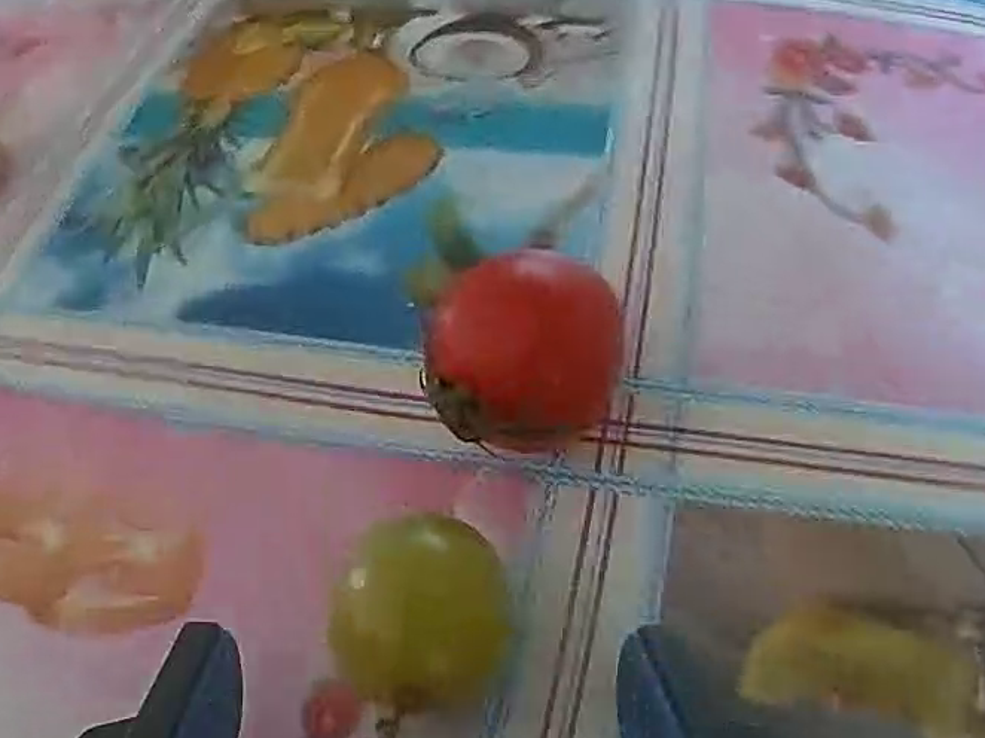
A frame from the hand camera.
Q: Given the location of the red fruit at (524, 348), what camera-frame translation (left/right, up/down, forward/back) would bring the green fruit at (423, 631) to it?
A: 0.015m to the right, 0.037m up and 0.017m forward
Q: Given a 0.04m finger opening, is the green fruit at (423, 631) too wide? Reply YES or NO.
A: NO
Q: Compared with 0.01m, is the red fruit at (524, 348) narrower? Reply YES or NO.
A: NO
